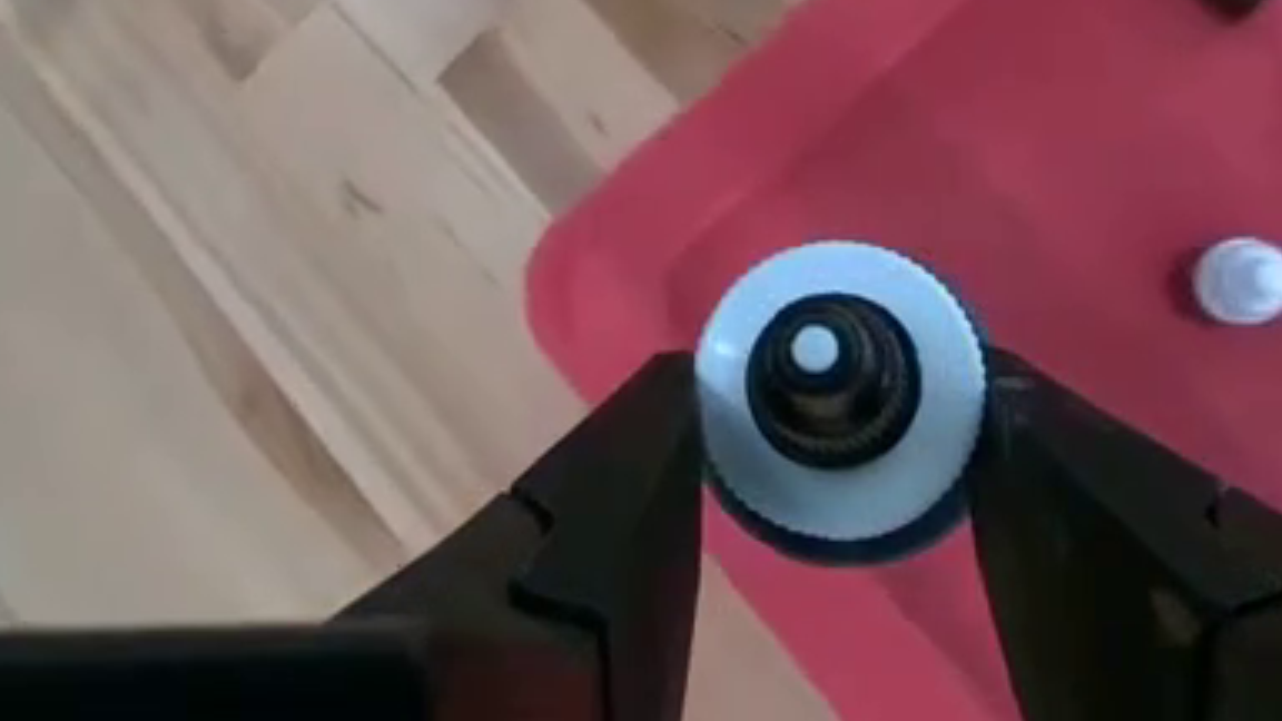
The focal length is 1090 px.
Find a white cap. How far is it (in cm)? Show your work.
Pixel: (1243, 268)
Edge pixels: (1246, 238), (1246, 322)
Size in pixels = 322 - 238 = 84 px
Real size: about 1.7 cm
Depth = focal length * real size / size in pixels = 1090 * 1.7 / 84 = 22.1 cm
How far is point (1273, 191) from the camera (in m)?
0.256
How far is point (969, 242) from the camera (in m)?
0.267
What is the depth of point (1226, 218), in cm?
25.8
